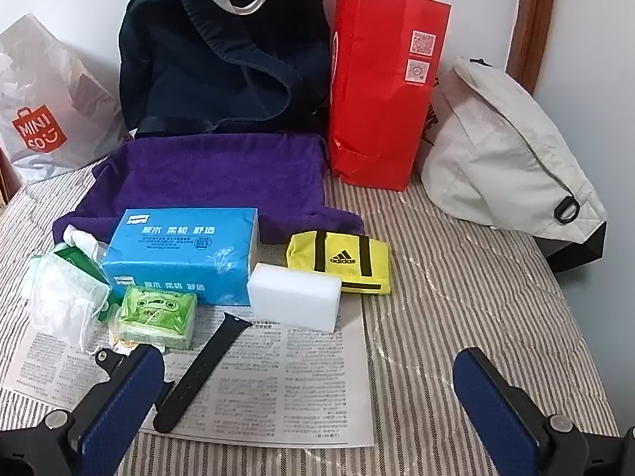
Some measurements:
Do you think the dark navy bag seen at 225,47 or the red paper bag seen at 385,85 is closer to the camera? red paper bag
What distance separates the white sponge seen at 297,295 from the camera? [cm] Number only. 29.6
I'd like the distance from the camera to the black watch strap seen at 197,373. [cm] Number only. 28.2
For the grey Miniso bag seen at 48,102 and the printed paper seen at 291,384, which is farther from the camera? grey Miniso bag
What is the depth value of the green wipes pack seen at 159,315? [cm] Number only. 28.8
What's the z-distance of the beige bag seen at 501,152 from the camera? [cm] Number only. 33.9
